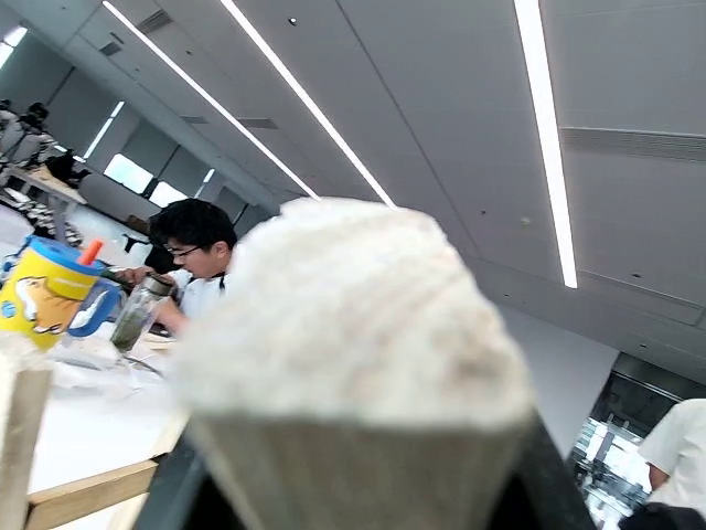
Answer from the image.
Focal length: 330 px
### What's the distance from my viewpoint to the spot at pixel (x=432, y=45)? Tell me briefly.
Roughly 198.8 cm.

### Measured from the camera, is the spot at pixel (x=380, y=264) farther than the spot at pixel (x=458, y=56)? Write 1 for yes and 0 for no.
0

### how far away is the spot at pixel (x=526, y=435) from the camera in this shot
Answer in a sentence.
Its depth is about 5.4 cm.

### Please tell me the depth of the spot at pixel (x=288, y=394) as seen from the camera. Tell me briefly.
Somewhere near 4.6 cm.

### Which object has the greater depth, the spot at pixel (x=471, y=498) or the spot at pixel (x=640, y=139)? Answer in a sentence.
The spot at pixel (x=640, y=139), it's more distant.

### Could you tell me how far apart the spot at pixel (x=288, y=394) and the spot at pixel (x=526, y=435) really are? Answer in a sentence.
That's roughly 3.9 cm.

